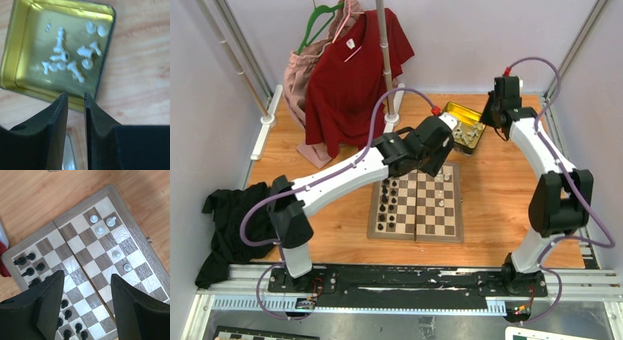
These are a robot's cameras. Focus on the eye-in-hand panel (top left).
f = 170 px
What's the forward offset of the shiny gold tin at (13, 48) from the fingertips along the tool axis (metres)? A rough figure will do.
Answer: Around 0.16 m to go.
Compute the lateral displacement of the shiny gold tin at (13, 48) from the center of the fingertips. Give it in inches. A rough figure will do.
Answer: For the shiny gold tin at (13, 48): 5 in to the left.
